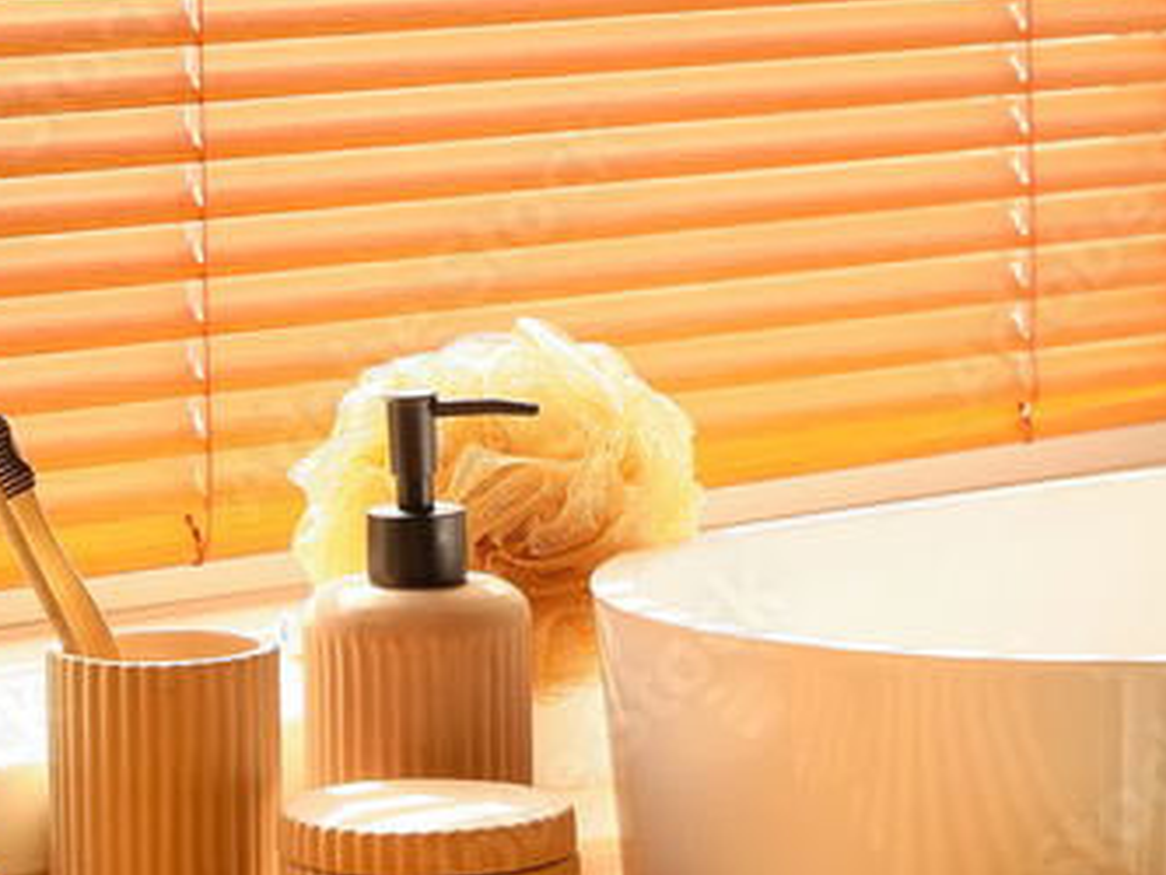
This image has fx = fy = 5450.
How wide is the soap dispenser near [418, 635], for grasping purposes? -> about 0.07 metres
How long is the mesh loofah near [516, 460] at its longest point? -> about 0.13 metres
